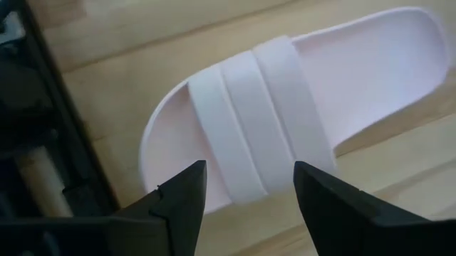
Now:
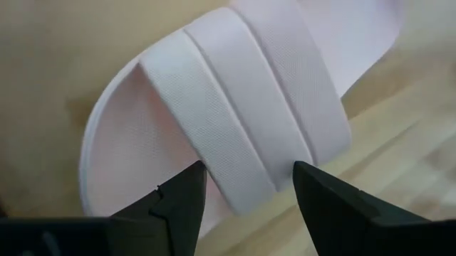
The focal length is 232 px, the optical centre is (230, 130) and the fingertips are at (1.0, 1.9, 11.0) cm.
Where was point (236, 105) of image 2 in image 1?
[243, 124]
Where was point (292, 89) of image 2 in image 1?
[287, 119]
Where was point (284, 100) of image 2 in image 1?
[279, 126]
